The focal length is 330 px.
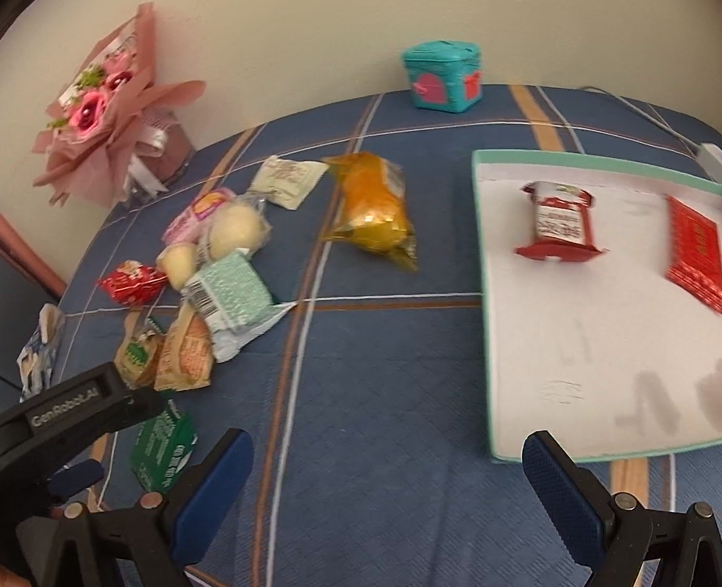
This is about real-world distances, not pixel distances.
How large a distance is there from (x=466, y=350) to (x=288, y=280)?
149mm

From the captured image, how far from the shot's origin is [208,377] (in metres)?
0.21

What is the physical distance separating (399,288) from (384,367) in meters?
0.06

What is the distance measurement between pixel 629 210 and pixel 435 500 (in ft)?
0.90

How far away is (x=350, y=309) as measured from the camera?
224mm

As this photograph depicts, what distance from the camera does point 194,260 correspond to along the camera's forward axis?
0.30 meters

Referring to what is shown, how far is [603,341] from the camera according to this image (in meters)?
0.15

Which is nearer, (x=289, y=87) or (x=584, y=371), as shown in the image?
(x=584, y=371)

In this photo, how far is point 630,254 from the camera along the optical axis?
0.18 metres

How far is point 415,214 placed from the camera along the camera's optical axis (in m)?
0.26

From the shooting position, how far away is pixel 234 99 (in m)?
0.47

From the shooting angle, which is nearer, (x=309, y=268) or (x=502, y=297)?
(x=502, y=297)

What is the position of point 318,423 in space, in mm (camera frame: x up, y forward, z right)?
(-78, 184, -27)

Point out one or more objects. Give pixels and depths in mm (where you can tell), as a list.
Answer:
- flat red packet (695, 252)
- tray (495, 386)
- red-and-white packet (559, 223): 182 mm

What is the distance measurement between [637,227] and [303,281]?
0.915 feet

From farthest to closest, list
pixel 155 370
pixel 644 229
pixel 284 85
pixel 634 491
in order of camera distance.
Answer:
pixel 284 85, pixel 155 370, pixel 644 229, pixel 634 491

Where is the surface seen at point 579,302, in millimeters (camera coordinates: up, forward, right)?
(-2, 174, 139)

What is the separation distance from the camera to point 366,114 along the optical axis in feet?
1.31
